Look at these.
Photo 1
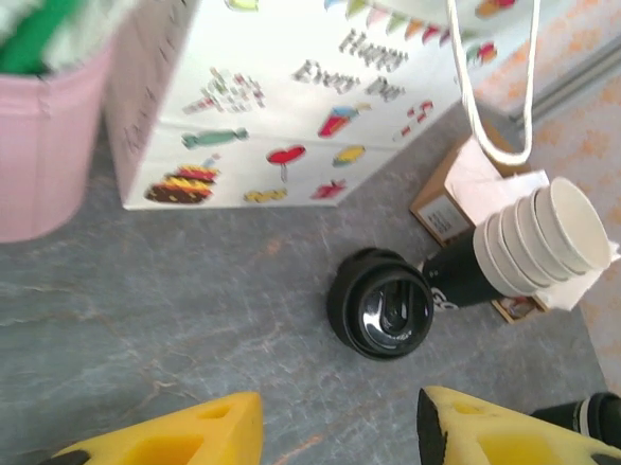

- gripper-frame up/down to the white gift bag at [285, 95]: Up 5 centimetres.
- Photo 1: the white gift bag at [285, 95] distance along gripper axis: 20 centimetres.
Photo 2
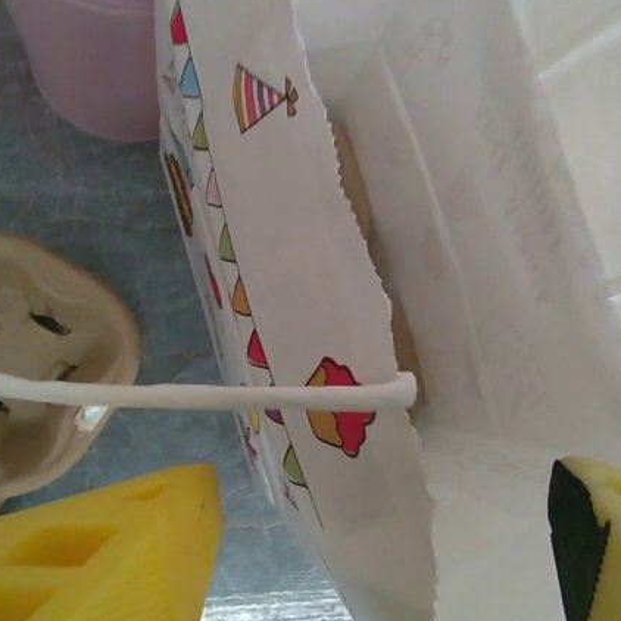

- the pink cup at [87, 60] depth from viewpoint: 26 centimetres.
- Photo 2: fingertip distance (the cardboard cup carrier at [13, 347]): 27 centimetres.
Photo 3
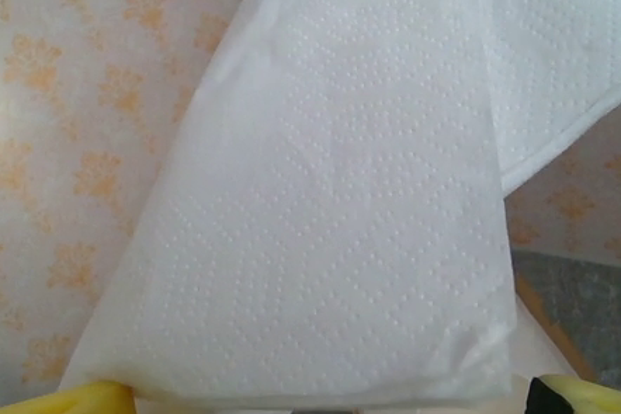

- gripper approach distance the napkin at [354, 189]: 1 centimetre.
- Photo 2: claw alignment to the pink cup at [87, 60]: Left 13 centimetres and up 5 centimetres.
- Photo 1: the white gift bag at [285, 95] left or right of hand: Left.
